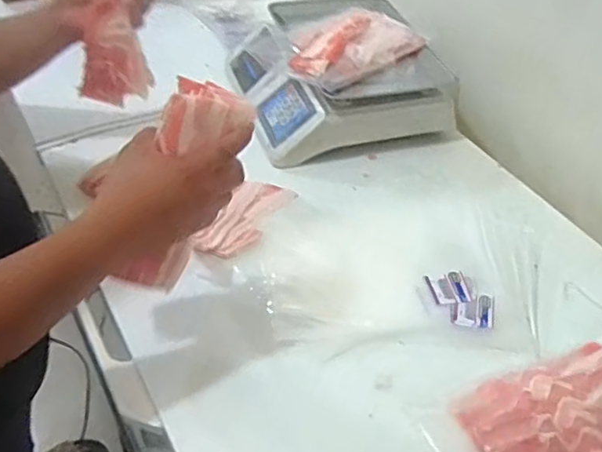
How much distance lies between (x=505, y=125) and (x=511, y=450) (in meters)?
0.639

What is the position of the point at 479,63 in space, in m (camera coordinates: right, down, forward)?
(0.312, -0.283, 1.037)

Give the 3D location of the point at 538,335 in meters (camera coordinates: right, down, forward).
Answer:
(0.299, 0.138, 0.738)

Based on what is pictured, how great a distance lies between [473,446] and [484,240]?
31.5cm

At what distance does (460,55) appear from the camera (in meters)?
1.048

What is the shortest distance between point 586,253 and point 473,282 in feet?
0.657

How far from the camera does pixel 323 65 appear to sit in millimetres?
949

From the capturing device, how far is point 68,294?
1.993 ft

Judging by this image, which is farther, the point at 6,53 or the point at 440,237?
the point at 6,53

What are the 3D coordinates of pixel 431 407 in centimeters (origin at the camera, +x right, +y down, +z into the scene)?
(14.5, 20.1, 65.5)

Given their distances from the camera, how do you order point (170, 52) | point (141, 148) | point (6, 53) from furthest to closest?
point (170, 52) > point (6, 53) > point (141, 148)

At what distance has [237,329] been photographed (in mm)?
709

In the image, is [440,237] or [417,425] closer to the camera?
[417,425]

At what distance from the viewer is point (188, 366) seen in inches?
26.87

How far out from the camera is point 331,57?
966mm

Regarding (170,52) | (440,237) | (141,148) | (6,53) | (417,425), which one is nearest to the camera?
(141,148)

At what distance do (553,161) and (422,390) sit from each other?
535mm

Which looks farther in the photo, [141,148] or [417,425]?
[417,425]

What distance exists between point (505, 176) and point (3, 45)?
79.2 cm

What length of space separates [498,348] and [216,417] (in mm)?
336

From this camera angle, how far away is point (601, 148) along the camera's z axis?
2.994 feet

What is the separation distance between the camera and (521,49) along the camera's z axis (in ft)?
3.159

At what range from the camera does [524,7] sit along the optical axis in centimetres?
92.4
